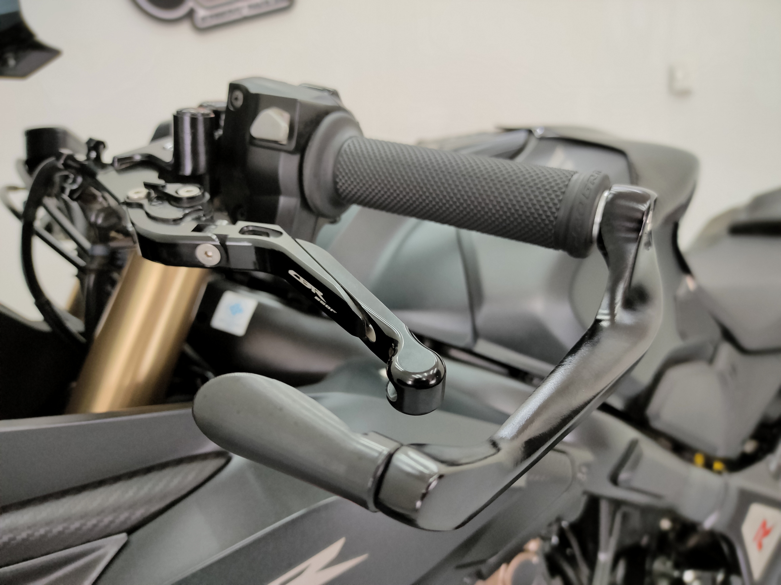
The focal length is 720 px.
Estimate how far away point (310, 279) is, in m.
0.261
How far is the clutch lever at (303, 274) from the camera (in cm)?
27.1
